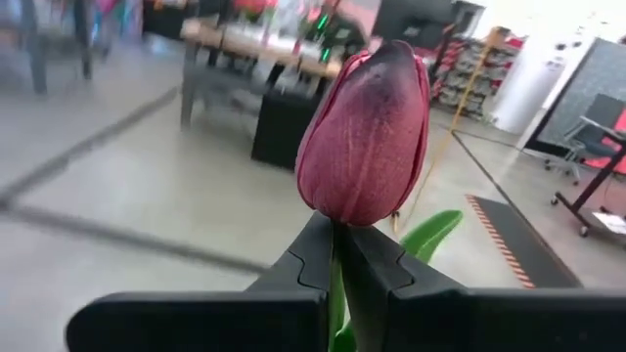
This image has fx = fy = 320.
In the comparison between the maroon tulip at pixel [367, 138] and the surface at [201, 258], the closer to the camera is the maroon tulip at pixel [367, 138].
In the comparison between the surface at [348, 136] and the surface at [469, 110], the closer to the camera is the surface at [348, 136].
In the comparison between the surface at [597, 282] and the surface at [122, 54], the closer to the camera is the surface at [597, 282].
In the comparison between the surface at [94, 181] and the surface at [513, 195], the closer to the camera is the surface at [94, 181].
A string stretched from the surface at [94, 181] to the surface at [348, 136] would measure 2.30 metres.
